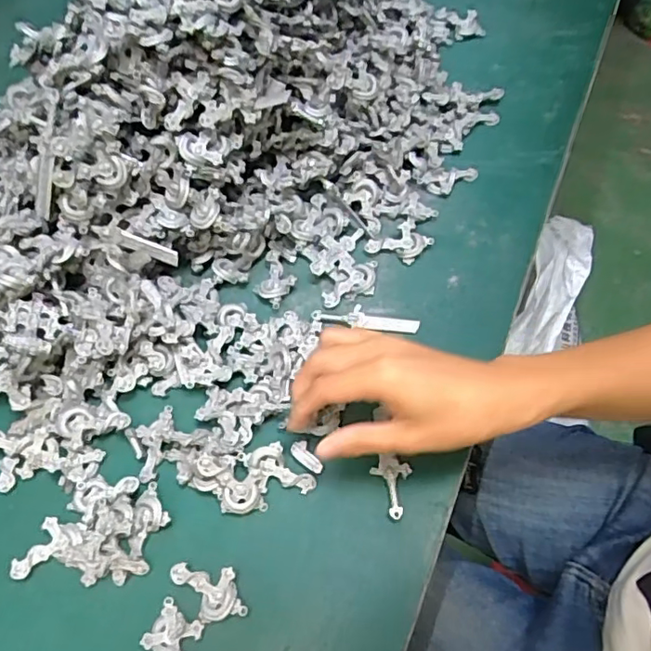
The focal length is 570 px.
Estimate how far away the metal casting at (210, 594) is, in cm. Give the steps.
Edges: (171, 567), (246, 614)
True size: about 5.2 cm
Size in pixels = sqrt((246 - 171)^2 + (614 - 567)^2) = 89 px
Distance = focal length * true size / size in pixels = 570 * 5.2 / 89 = 33.3 cm
